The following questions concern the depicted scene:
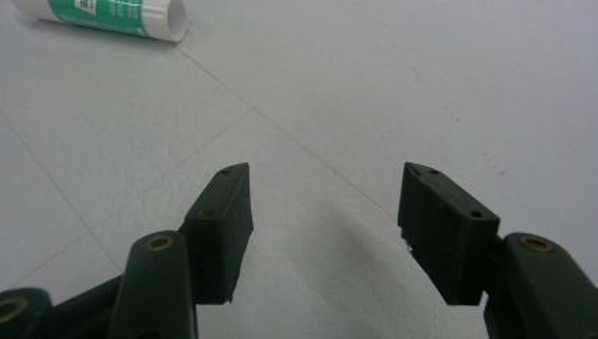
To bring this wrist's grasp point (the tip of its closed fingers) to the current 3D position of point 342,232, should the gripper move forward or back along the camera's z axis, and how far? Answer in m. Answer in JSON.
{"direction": "forward", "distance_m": 0.018}

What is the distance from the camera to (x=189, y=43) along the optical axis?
18.6cm

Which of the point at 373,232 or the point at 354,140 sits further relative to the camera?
the point at 354,140

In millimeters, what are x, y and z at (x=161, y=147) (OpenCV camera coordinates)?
(-66, -10, 148)

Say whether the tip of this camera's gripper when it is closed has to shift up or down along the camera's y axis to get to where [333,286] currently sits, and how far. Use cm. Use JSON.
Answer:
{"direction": "down", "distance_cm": 3.9}

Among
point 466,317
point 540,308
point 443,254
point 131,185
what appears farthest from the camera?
point 131,185

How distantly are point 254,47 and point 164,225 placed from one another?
0.12 meters

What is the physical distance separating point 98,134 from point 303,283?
122 millimetres

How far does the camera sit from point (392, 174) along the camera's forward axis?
0.14m

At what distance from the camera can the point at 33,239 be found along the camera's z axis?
124 millimetres

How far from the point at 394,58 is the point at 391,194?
0.303 feet

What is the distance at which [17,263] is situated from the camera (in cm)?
12.0

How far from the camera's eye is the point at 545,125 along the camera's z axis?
16.5 cm

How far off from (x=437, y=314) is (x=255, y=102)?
0.13 meters

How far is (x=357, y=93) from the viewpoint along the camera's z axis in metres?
0.17

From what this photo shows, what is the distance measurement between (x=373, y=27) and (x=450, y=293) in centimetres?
17.7

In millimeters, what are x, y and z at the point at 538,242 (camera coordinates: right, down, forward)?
(51, 16, 65)

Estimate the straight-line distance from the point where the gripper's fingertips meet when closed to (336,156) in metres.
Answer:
0.04

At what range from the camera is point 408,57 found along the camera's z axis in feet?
0.61

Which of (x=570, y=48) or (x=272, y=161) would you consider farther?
(x=570, y=48)

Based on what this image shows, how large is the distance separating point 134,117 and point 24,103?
0.06m

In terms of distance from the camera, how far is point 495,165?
0.15 metres

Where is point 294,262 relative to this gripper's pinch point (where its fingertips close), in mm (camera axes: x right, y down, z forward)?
(-11, 31, 11)

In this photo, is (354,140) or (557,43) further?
(557,43)

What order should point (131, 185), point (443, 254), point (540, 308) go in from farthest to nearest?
1. point (131, 185)
2. point (443, 254)
3. point (540, 308)

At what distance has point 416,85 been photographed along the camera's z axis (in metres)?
0.17

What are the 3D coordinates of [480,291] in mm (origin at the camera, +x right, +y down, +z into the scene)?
(43, 29, 71)
